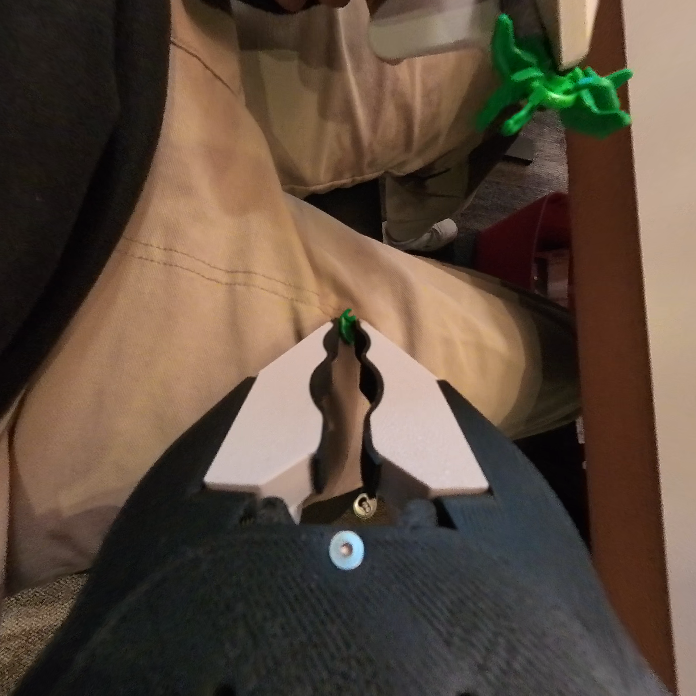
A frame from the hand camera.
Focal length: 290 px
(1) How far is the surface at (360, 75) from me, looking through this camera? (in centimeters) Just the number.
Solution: 19.9
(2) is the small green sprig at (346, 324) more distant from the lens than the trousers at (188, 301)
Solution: Yes
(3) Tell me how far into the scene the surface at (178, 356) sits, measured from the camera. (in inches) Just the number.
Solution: 4.8
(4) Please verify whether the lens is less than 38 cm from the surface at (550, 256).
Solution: No
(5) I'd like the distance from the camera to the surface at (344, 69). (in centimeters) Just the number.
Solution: 18.9
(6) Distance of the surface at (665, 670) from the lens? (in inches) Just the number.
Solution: 4.9
